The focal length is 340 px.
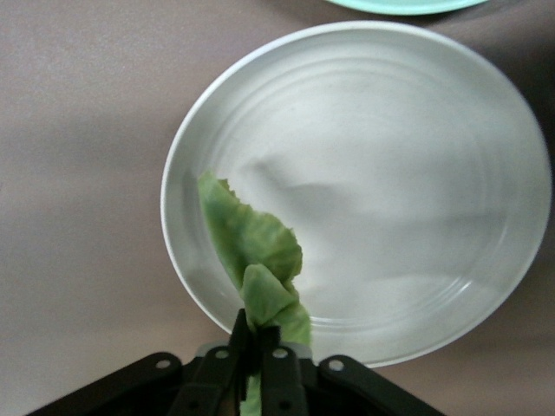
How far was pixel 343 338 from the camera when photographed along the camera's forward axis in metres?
0.220

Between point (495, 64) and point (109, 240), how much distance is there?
241mm

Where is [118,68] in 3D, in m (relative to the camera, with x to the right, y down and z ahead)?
(-0.085, -0.075, 0.175)

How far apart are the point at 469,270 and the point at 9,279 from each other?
0.310m

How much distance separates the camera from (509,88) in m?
0.142

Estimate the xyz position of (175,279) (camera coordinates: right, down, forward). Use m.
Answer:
(-0.072, 0.046, 0.230)

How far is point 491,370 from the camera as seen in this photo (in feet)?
0.794

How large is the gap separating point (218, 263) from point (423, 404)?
138 mm

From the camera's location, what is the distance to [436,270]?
0.200 metres

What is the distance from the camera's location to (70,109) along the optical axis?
0.610 ft

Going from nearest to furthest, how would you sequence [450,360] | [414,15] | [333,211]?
[414,15] → [333,211] → [450,360]

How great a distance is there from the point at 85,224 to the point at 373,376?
0.197m

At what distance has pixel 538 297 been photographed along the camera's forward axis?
0.698ft

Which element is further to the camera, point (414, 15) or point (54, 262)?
point (54, 262)

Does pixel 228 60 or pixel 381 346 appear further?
pixel 381 346

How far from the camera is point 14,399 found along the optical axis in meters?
0.298

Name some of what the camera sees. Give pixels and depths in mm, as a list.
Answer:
- lettuce (256, 264): 147 mm

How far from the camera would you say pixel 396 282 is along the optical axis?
206 mm
